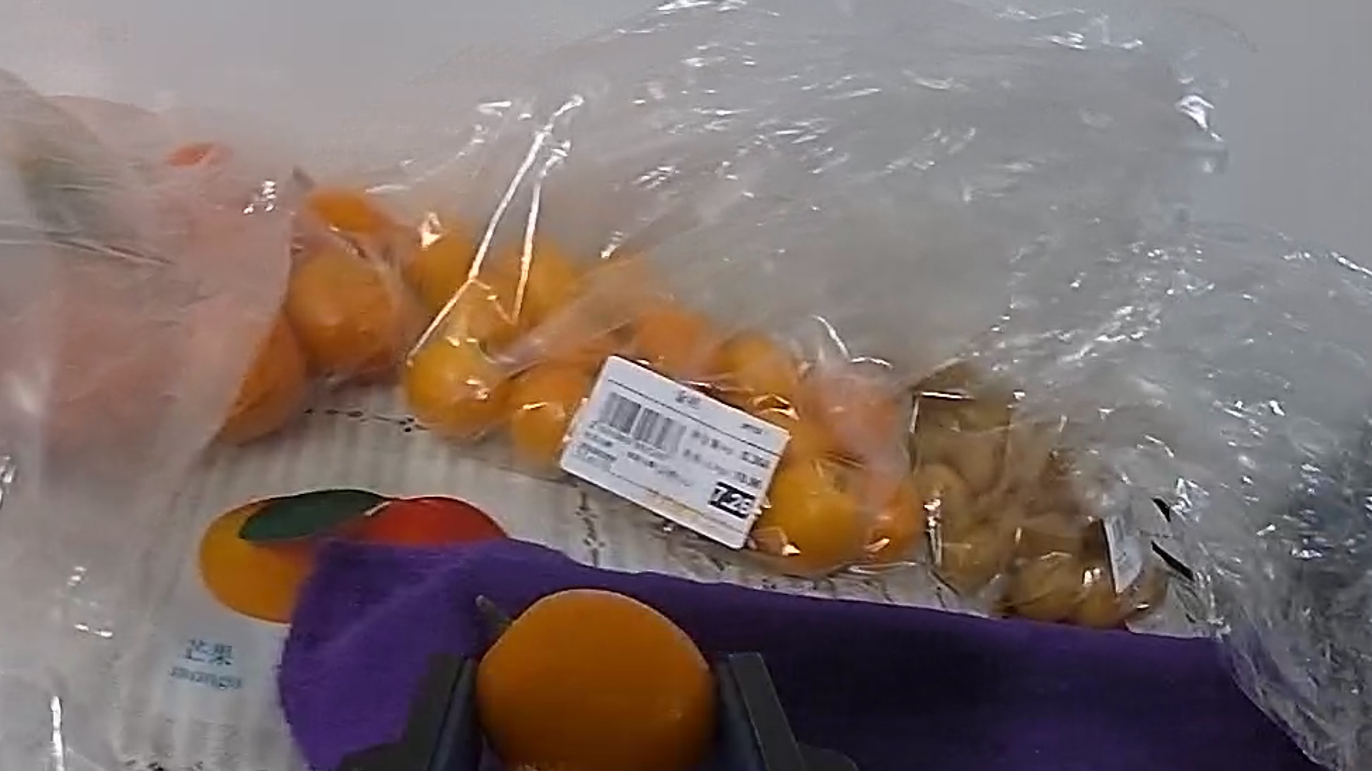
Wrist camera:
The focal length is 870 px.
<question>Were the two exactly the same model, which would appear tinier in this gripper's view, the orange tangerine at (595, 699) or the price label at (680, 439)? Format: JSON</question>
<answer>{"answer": "the price label"}</answer>
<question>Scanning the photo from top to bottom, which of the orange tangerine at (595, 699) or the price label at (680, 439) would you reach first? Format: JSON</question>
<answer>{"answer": "the price label"}</answer>
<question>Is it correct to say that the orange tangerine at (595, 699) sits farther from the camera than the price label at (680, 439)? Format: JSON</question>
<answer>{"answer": "no"}</answer>
